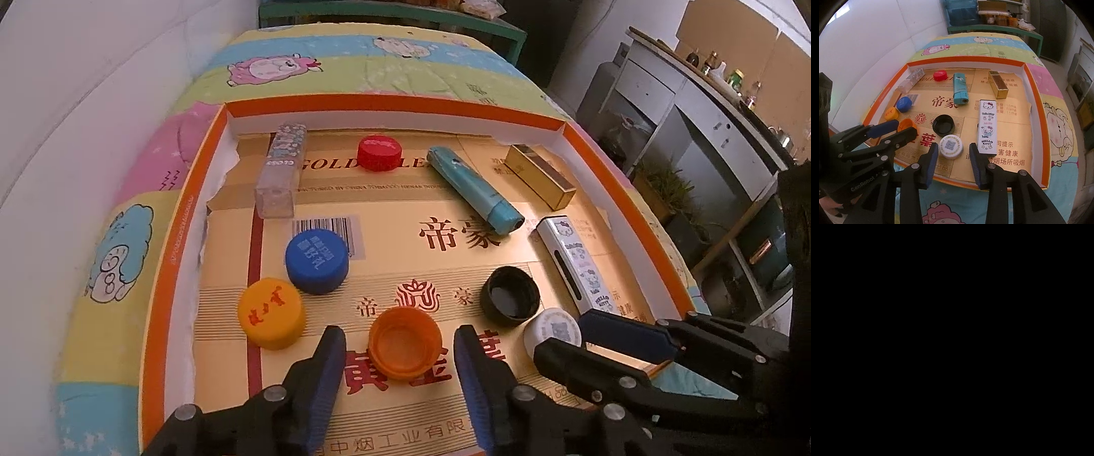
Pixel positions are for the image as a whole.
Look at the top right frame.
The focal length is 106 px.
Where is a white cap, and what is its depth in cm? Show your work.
Position in the image: (951, 146)
Endpoints: (950, 134), (952, 159)
Size in pixels = √((952 - 950)² + (159 - 134)²) = 25 px
Real size ≈ 3.1 cm
Distance = focal length × real size / size in pixels = 106 × 3.1 / 25 = 13.1 cm
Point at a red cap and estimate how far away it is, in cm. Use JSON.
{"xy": [940, 76], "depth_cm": 20.9}
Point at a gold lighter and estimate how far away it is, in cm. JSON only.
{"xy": [998, 84], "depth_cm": 15.5}
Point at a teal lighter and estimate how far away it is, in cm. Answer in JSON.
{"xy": [960, 88], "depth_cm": 16.8}
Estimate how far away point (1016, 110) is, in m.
0.146
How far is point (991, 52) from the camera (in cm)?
27.0
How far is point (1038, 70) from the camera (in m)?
0.201
